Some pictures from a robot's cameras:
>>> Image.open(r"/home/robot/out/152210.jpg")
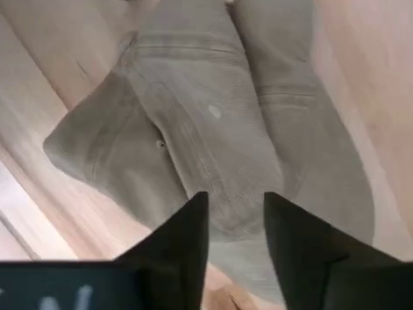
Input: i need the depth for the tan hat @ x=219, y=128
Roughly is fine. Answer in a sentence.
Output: It's roughly 0.18 meters from the lens.
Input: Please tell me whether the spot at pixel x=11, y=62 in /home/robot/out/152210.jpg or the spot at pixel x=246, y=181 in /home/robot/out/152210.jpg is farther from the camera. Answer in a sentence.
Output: The spot at pixel x=11, y=62 in /home/robot/out/152210.jpg sits farther back.
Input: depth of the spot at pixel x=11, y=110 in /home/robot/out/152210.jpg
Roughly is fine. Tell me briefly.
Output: About 0.23 meters.
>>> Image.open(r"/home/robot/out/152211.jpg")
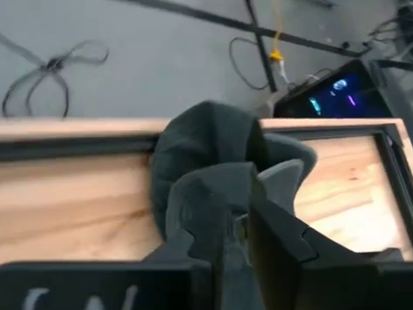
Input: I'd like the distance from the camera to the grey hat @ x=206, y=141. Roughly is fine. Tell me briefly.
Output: Around 0.31 meters.
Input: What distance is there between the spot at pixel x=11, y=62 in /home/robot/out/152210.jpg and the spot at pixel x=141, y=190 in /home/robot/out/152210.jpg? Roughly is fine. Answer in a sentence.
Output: My estimate is 0.14 meters.
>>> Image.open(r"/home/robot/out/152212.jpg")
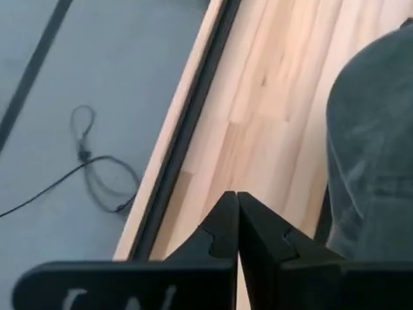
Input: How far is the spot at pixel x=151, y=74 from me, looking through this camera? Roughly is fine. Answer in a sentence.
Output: Its depth is about 1.31 meters.
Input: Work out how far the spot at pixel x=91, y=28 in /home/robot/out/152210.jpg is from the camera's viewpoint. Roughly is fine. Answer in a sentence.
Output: That's 0.20 meters.
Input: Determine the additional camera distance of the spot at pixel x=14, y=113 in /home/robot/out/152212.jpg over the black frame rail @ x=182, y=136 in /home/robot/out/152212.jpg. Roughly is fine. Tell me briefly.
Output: About 1.00 meters.
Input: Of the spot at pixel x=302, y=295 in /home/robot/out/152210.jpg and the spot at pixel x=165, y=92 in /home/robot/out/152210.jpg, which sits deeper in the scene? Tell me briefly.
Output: Probably the spot at pixel x=165, y=92 in /home/robot/out/152210.jpg.
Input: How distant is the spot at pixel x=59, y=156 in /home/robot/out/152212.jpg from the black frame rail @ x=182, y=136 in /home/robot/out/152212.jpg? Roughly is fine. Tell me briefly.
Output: Looks like 1.12 meters.
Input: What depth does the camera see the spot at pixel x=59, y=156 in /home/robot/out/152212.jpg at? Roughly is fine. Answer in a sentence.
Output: It's 1.28 meters away.
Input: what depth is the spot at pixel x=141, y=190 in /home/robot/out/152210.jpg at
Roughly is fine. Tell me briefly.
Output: Roughly 0.19 meters from the viewpoint.
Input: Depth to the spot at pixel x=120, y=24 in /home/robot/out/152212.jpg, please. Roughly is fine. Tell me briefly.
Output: About 1.39 meters from the camera.
